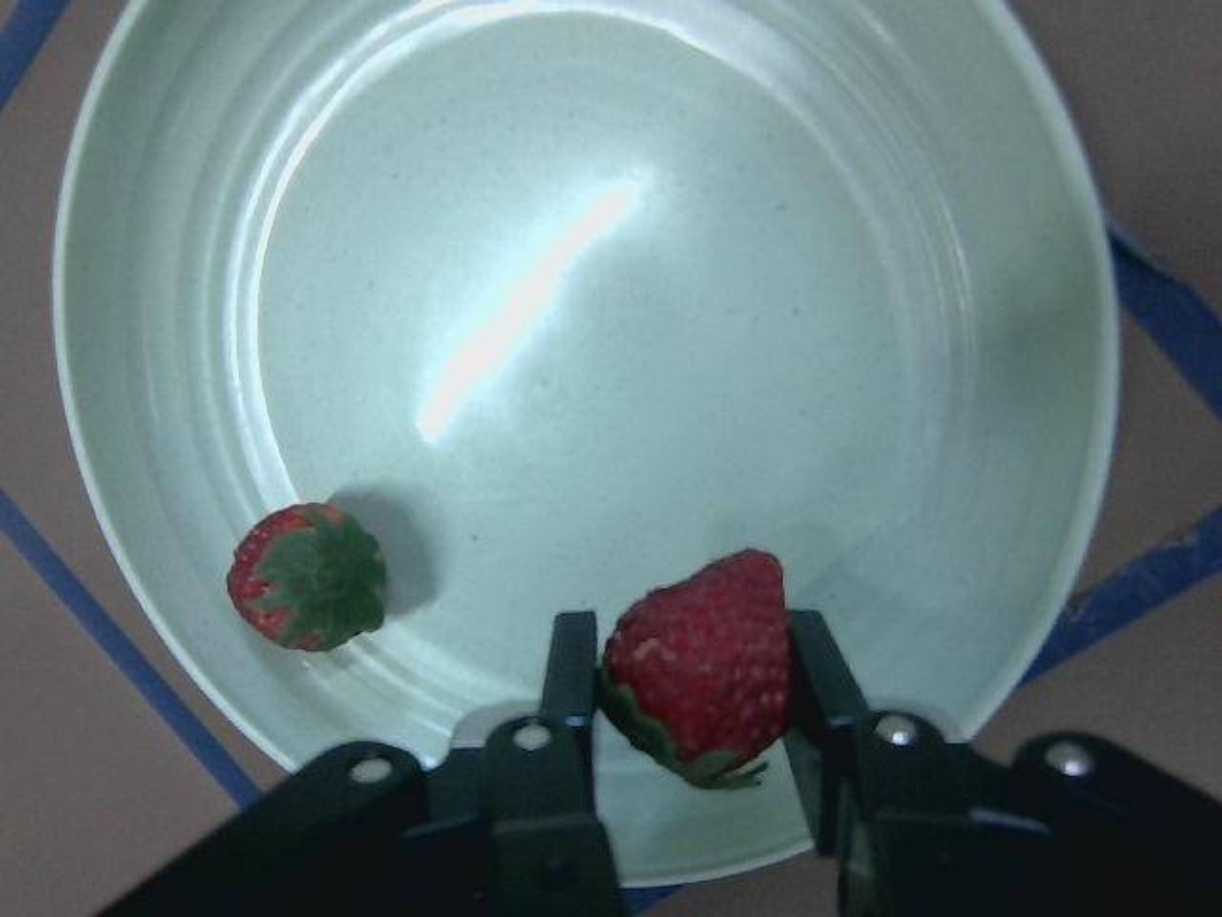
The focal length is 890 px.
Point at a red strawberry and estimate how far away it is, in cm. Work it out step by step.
Position in the image: (308, 574)
Edge pixels: (237, 608), (379, 547)
Span in the image = √((379 − 237)² + (608 − 547)²) = 155 px
Physical span ≈ 3.0 cm
Distance from the camera = focal length × physical span / span in the image = 890 × 3.0 / 155 = 17.2 cm
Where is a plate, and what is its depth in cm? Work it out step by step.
Position in the image: (608, 295)
Edge pixels: (62, 383), (1116, 383)
Span in the image = 1116 − 62 = 1054 px
Physical span ≈ 19.5 cm
Distance from the camera = focal length × physical span / span in the image = 890 × 19.5 / 1054 = 16.5 cm
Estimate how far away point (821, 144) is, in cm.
15.3
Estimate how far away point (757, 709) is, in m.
0.14
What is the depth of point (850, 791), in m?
0.12
